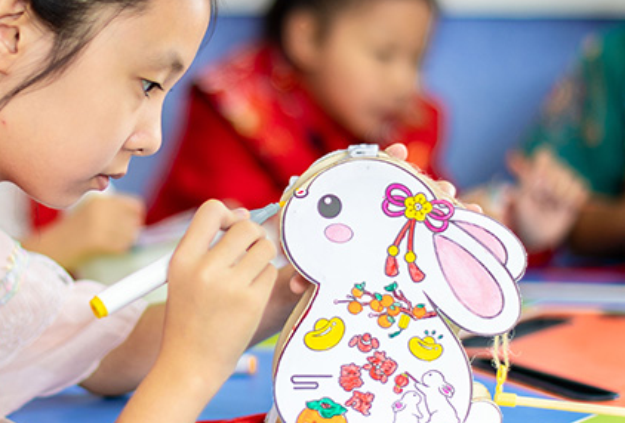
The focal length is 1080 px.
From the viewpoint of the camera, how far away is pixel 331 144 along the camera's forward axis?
5.78 ft

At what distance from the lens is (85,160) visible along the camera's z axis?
715 millimetres

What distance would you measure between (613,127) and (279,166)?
555 millimetres

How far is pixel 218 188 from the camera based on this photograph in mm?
1711

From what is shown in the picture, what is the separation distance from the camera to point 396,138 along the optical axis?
181 centimetres

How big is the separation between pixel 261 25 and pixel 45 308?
3.63 feet

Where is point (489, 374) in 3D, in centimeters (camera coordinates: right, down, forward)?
(15, 14, 94)

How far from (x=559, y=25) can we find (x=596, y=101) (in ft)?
0.61

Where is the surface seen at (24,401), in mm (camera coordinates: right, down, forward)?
(-233, 154, 864)

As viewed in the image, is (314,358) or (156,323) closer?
(314,358)

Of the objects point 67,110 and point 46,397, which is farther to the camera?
point 46,397

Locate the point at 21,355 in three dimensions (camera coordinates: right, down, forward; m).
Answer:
(-0.24, 0.12, 0.87)

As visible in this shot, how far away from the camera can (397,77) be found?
1.71m

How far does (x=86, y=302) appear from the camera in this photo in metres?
0.92

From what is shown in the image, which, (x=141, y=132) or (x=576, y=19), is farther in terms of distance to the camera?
(x=576, y=19)

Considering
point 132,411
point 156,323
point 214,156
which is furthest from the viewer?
point 214,156

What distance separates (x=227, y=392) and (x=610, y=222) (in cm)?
93

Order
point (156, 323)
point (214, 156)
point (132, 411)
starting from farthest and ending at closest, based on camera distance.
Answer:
point (214, 156)
point (156, 323)
point (132, 411)

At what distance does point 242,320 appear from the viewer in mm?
692

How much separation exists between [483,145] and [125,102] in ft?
4.38

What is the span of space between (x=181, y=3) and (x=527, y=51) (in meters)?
1.29

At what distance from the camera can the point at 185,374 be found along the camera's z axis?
673 mm

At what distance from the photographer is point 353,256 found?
28.4 inches
